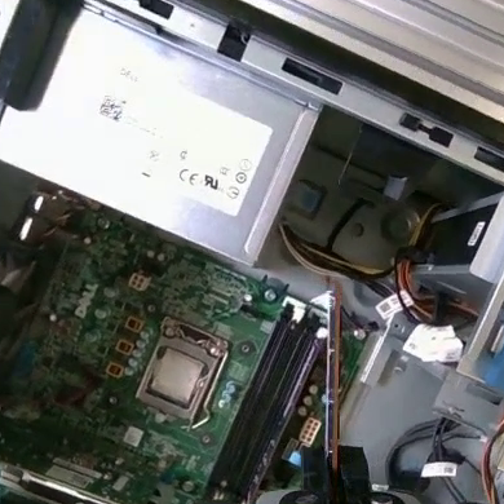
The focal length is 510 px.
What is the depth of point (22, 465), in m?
0.31
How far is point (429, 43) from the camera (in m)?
0.38
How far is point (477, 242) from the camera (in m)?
0.24
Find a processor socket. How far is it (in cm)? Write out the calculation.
Pixel: (177, 384)
Opposite edges: (165, 413), (198, 329)
Span in pixels = √((198 - 165)² + (413 - 329)²) = 90 px
Real span ≈ 6.7 cm
Depth = focal length × real span / span in pixels = 510 × 6.7 / 90 = 38.0 cm
